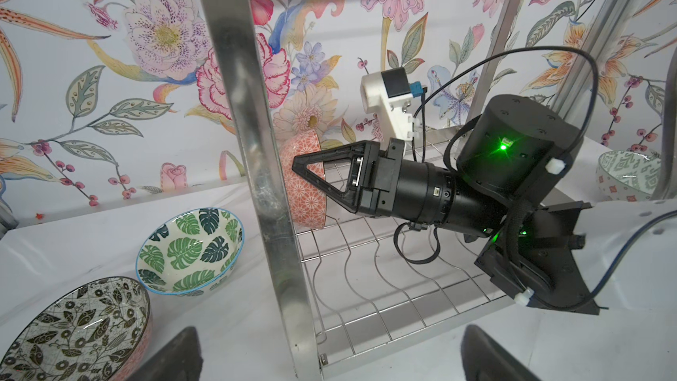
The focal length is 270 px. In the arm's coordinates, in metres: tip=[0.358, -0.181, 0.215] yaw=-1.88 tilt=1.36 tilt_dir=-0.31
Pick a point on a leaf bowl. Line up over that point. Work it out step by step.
Leaf bowl: pixel (190, 249)
Going straight down, the gripper lands: below the picture
Error right in the picture ≈ -0.198 m
Error up in the picture ≈ 0.195 m
Picture right, in the arm's axes = (cos(yaw), sin(yaw)) = (cos(-1.88), sin(-1.88)) = (-0.304, -0.953)
Picture up, in the arm's axes = (-sin(yaw), cos(yaw)) = (0.953, -0.304)
Move = error right · picture right + error up · picture up = -0.198 · (-0.304, -0.953) + 0.195 · (0.953, -0.304) = (0.246, 0.129) m
Goal = tip + move = (0.358, -0.181) + (0.246, 0.129) = (0.604, -0.052) m
Length of the move = √(0.246² + 0.129²) = 0.278 m
Lined up already (within 0.02 m)? 0.278 ≥ 0.02, so no
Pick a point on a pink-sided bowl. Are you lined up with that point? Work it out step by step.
Pink-sided bowl: pixel (305, 209)
Going straight down, the gripper lands: below the picture
Error right in the picture ≈ -0.032 m
Error up in the picture ≈ 0.171 m
Picture right, in the arm's axes = (cos(yaw), sin(yaw)) = (cos(-1.88), sin(-1.88)) = (-0.304, -0.953)
Picture up, in the arm's axes = (-sin(yaw), cos(yaw)) = (0.953, -0.304)
Move = error right · picture right + error up · picture up = -0.032 · (-0.304, -0.953) + 0.171 · (0.953, -0.304) = (0.173, -0.021) m
Goal = tip + move = (0.358, -0.181) + (0.173, -0.021) = (0.531, -0.202) m
Length of the move = √(0.173² + (-0.021)²) = 0.174 m
Lined up (within 0.02 m)? 0.174 ≥ 0.02, so no
